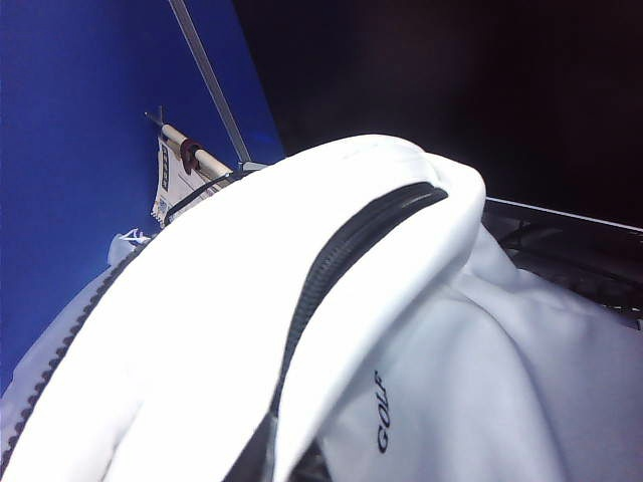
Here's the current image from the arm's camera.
Prompt: In this picture, how far from the camera is the spot at pixel (241,102)?
Response: 66.3 cm

Prompt: Which sits closer to the camera, the spot at pixel (35,53) or the spot at pixel (568,124), in this frame?
Response: The spot at pixel (568,124)

Prompt: i need the depth for the spot at pixel (552,21)
Response: 24.9 cm

Prompt: What's the difference between how far the spot at pixel (291,16) is and how far the spot at pixel (607,175) is from the camera?
Response: 4.5 cm

Prompt: How far away does the spot at pixel (67,72) sit from the point where this was shot?
Response: 49.5 cm

Prompt: Give the 3D distance separating the spot at pixel (607,175) and the spot at pixel (35,53).
Response: 52.7 cm

Prompt: What is the distance between the spot at pixel (291,16) and the spot at pixel (552,21), measured point to point?
Response: 18.1 cm

